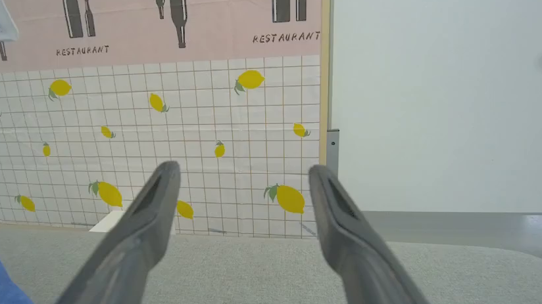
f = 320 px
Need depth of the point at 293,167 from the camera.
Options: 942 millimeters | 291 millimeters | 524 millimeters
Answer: 942 millimeters
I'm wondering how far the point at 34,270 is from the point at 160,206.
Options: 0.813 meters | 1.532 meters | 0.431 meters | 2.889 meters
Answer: 0.431 meters
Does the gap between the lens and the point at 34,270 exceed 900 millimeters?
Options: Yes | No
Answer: No
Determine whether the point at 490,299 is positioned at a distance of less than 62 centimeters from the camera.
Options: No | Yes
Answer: Yes
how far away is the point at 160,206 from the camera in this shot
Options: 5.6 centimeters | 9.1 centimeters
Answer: 9.1 centimeters
